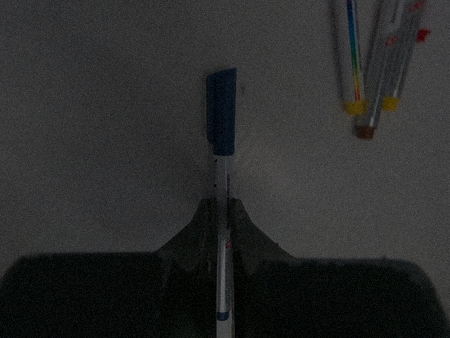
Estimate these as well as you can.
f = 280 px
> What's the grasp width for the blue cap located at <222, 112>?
approximately 0.014 meters
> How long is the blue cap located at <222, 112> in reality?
approximately 0.040 meters
